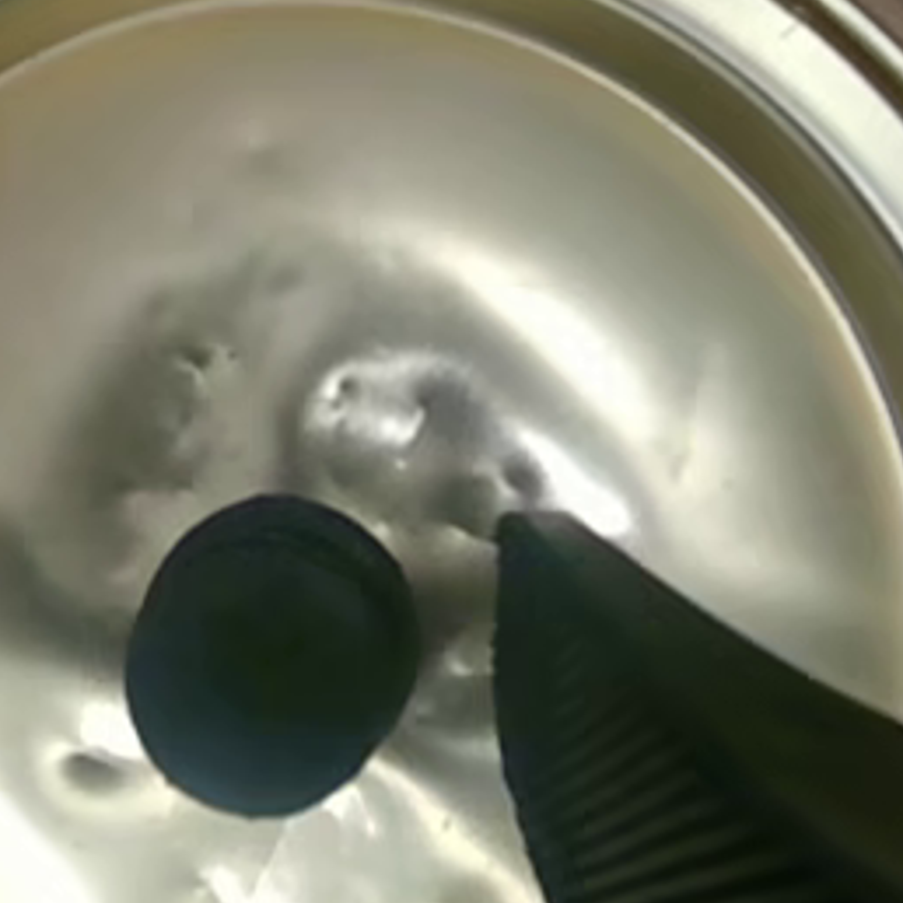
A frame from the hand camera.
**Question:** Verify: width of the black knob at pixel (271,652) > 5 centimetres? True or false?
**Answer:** False

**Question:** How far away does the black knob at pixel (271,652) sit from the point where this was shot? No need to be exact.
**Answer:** Approx. 5 inches

